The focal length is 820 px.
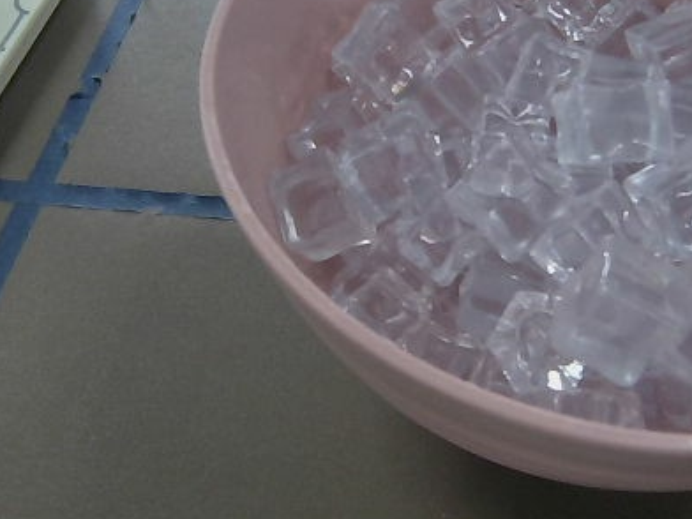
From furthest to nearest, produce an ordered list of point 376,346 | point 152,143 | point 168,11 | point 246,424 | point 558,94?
point 168,11
point 152,143
point 246,424
point 558,94
point 376,346

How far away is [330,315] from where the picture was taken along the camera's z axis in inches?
5.86

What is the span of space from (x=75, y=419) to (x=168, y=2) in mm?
193

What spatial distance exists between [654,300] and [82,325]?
177 millimetres

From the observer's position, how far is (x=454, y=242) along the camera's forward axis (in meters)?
0.210

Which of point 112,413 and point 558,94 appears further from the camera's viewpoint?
point 112,413

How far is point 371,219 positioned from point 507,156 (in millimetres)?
39

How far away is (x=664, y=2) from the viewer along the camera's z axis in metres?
0.255

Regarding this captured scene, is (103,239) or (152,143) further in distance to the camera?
(152,143)

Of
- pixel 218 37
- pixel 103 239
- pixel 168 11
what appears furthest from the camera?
pixel 168 11

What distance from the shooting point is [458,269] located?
206 mm

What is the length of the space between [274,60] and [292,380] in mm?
95

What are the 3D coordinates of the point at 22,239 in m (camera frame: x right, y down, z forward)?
(-0.110, -0.007, 0.290)

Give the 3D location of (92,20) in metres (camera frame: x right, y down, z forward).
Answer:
(-0.108, -0.102, 0.357)

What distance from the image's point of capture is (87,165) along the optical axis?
0.308 meters

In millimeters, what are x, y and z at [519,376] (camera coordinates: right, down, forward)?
(41, 27, 191)

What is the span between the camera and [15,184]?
12.00 inches

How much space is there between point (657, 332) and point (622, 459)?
0.045 m

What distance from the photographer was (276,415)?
0.804 feet

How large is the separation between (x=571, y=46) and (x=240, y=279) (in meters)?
0.128

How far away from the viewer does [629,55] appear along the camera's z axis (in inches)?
9.32

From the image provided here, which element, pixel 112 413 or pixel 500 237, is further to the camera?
pixel 112 413

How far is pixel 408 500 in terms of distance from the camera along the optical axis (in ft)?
0.746
